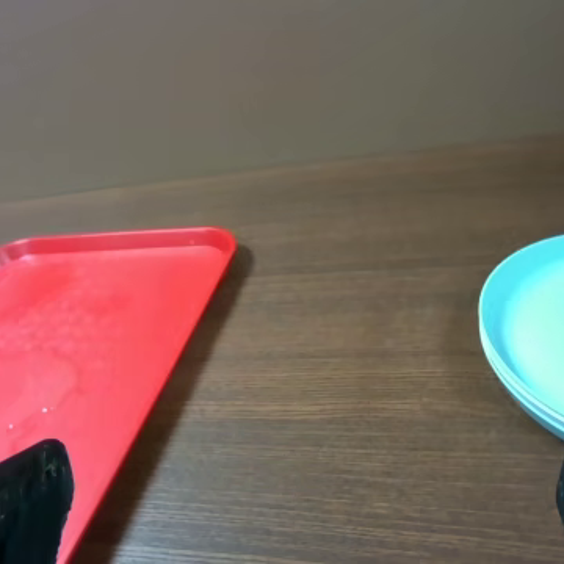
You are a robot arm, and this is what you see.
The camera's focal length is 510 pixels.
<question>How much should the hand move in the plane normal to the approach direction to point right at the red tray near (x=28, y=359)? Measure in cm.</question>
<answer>left 22.8, down 15.1</answer>
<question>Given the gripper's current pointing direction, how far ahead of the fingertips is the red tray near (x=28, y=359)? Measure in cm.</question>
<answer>26.4</answer>
